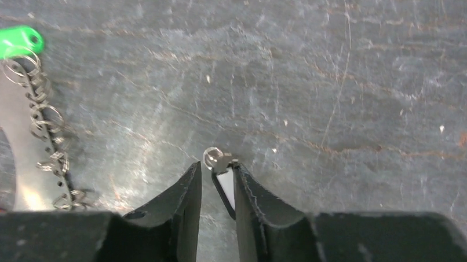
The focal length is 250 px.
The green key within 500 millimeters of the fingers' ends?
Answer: yes
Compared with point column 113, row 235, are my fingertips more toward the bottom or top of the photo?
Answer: top
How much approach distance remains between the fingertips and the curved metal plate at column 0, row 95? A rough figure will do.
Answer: approximately 82 millimeters
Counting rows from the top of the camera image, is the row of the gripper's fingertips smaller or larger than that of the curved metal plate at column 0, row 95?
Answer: larger
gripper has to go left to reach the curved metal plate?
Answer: yes
